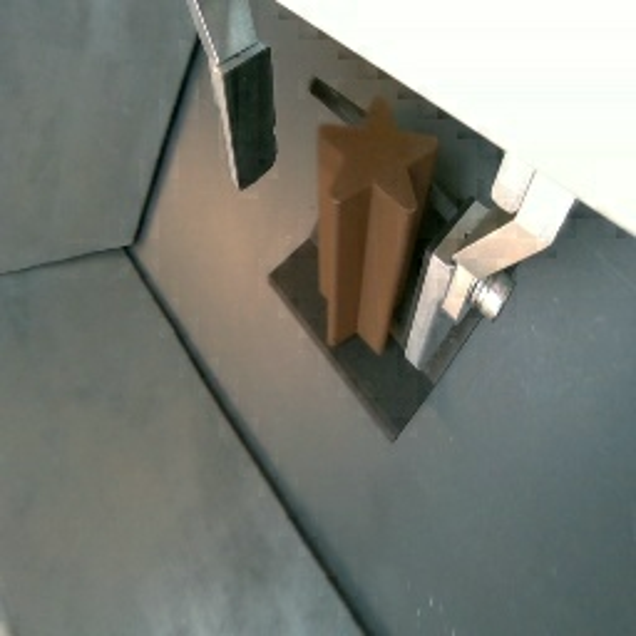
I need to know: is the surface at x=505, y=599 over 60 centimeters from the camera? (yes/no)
no
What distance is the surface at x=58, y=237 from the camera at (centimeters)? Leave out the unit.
39.6
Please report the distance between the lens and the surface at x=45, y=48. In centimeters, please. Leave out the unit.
32.5
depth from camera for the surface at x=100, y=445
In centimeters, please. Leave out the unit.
34.2
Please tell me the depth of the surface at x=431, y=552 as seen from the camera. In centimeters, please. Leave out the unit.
26.8
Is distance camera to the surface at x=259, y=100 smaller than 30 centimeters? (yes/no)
yes
